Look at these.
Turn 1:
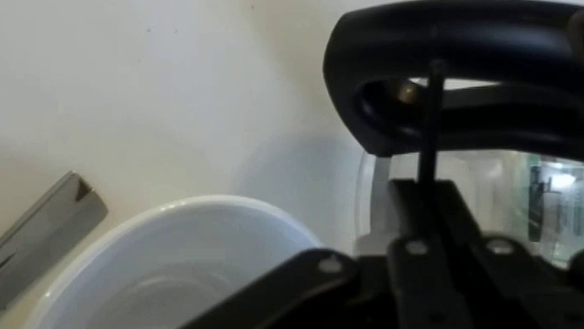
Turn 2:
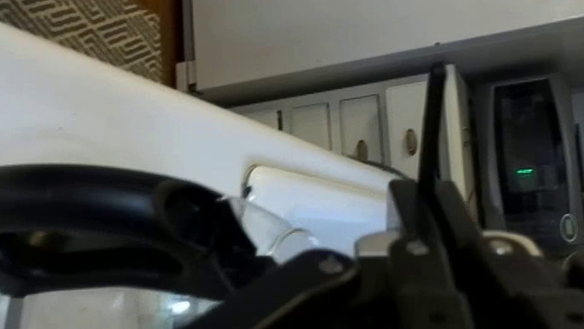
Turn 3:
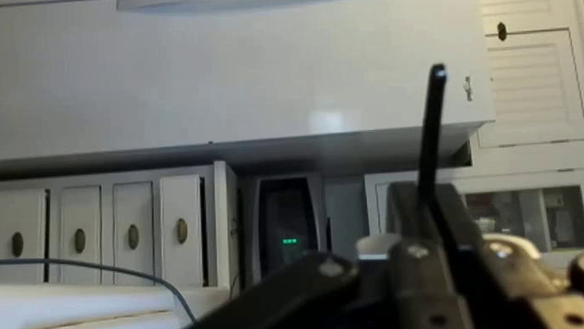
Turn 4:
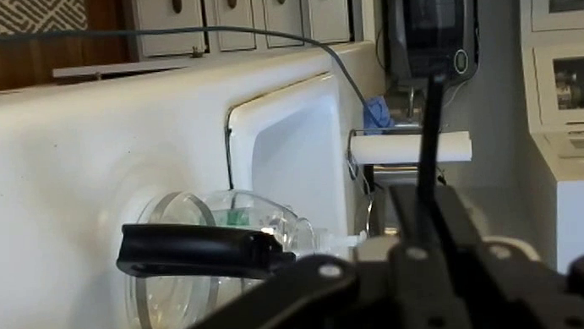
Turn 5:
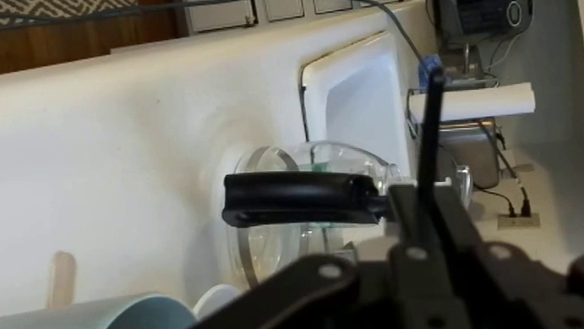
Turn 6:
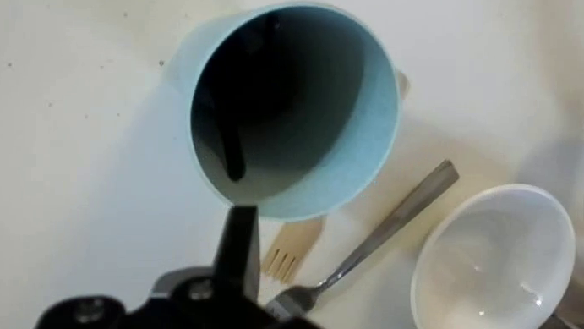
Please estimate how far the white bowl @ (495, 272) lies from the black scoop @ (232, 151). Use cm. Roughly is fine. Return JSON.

{"estimate_cm": 25}

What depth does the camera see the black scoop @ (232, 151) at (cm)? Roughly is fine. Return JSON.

{"estimate_cm": 32}

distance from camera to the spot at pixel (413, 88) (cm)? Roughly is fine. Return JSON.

{"estimate_cm": 40}

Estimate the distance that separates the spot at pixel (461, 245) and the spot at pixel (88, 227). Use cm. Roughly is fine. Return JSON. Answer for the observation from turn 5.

{"estimate_cm": 27}

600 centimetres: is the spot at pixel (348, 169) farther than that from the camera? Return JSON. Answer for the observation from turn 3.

{"estimate": false}

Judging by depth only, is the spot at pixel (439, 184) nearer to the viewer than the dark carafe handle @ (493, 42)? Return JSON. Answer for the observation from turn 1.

{"estimate": true}

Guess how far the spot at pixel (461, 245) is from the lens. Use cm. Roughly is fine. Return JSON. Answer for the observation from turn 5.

{"estimate_cm": 13}

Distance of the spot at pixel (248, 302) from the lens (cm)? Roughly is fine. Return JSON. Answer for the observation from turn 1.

{"estimate_cm": 11}

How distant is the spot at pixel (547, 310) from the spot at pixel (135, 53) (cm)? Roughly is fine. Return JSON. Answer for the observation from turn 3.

{"estimate_cm": 203}

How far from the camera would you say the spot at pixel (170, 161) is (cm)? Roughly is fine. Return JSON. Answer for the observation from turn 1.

{"estimate_cm": 23}

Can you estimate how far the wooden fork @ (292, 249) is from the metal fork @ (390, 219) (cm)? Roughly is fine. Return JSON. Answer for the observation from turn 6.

{"estimate_cm": 7}

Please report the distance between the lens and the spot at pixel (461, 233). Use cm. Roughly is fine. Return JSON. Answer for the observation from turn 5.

{"estimate_cm": 14}

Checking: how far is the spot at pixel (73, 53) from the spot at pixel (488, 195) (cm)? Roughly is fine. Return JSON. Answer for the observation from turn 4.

{"estimate_cm": 154}

